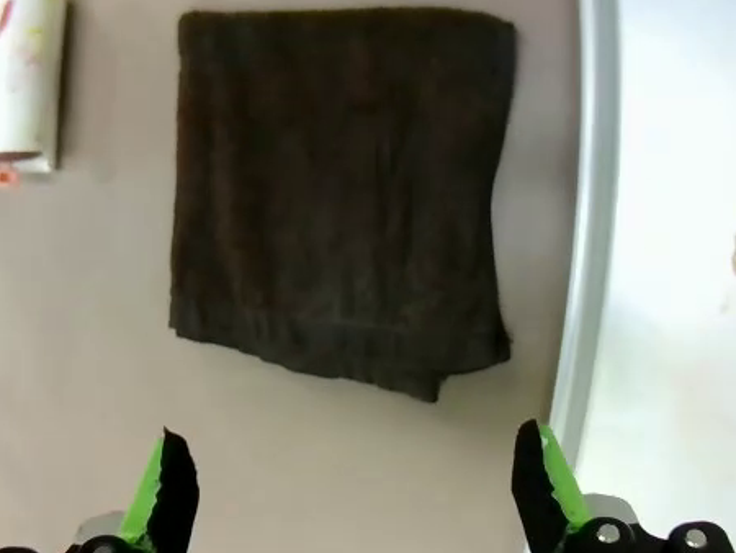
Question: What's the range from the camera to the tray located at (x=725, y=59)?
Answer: Its depth is about 8.2in.

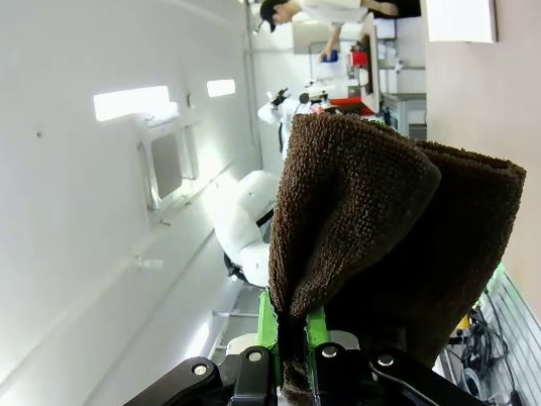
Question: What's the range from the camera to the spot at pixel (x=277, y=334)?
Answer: Its depth is about 4.4in.

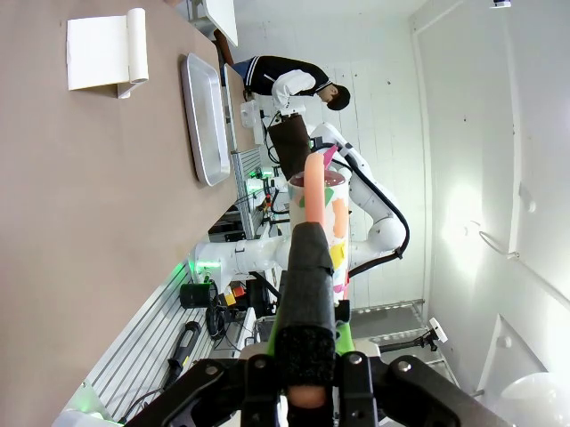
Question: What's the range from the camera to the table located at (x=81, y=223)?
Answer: Its depth is about 13.8in.

